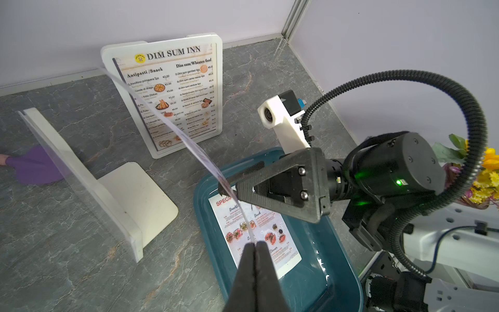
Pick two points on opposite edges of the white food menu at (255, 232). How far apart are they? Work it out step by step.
Physical size ≈ 14.1 cm
Opposite edges: (227, 246), (283, 220)
Size in pixels = √((283 − 227)² + (246 − 220)²) = 62 px
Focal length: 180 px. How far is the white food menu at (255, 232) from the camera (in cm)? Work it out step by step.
Distance from the camera = focal length × physical size / size in pixels = 180 × 14.1 / 62 = 40.9 cm
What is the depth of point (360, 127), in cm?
59.7
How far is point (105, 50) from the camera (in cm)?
21.8
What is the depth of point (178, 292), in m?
0.325
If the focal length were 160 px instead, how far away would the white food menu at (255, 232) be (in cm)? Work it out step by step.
Distance from the camera = focal length × physical size / size in pixels = 160 × 14.1 / 62 = 36.4 cm
